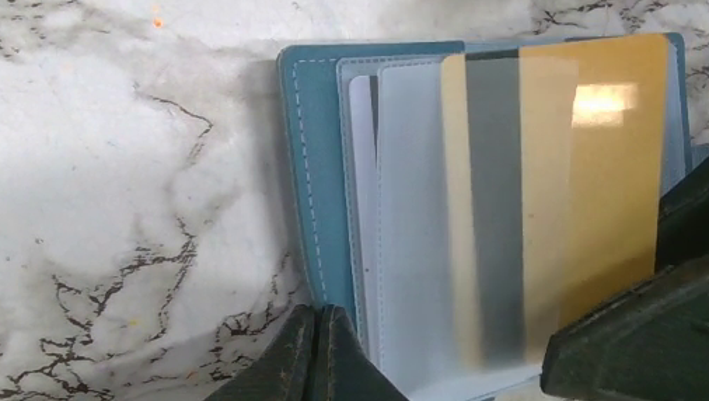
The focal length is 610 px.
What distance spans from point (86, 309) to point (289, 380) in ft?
0.188

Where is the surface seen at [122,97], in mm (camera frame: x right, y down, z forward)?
(-50, -22, 131)

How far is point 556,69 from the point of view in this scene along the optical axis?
0.145 m

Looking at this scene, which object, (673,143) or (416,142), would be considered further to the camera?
(673,143)

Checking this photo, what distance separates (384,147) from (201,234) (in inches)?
1.84

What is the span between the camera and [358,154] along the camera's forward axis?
13.9 cm

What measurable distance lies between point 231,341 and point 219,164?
42 millimetres

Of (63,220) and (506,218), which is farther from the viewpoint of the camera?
(506,218)

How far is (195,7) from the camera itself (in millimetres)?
139

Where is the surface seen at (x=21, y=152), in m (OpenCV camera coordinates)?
(-0.067, -0.010, 0.121)

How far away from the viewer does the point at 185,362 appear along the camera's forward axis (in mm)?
137

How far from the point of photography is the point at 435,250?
14.9cm

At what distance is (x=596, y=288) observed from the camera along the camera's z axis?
6.16 inches

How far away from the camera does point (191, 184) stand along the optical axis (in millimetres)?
138

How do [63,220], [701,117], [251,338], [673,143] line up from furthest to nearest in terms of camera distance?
1. [701,117]
2. [673,143]
3. [251,338]
4. [63,220]

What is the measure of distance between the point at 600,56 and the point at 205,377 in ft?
0.394

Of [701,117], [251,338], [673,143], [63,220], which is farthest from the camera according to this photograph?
[701,117]

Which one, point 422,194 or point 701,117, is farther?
point 701,117

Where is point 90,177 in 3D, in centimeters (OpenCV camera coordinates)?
(-5.6, -0.5, 12.7)

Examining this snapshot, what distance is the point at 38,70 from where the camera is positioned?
0.123m

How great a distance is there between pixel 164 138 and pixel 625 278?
0.119 m

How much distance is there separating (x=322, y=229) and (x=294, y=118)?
0.026 m

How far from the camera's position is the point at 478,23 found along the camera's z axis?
18.0cm
